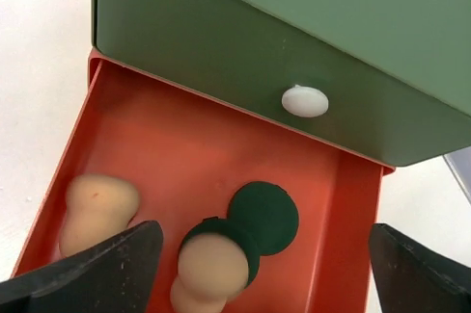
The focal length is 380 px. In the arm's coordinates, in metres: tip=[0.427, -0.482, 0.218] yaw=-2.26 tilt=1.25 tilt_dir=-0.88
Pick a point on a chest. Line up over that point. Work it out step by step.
Chest: pixel (360, 37)
Going straight down, the gripper lands at: (205, 253)
Gap right in the image ≈ 0.020 m
Gap up in the image ≈ 0.071 m
Image right, in the arm's axes = (cos(yaw), sin(yaw)) = (cos(-2.26), sin(-2.26)) = (-0.636, -0.772)
Image up, in the arm's axes = (-sin(yaw), cos(yaw)) = (0.772, -0.636)
Move = gap right * image right + gap up * image up = 0.020 * (-0.636, -0.772) + 0.071 * (0.772, -0.636) = (0.042, -0.061) m
Target = tip + move = (0.427, -0.482) + (0.042, -0.061) = (0.469, -0.543) m
Distance to move = sqrt(0.042^2 + (-0.061)^2) = 0.074 m
Lined up before the move (within 0.02 m)? 0.074 >= 0.02, so no
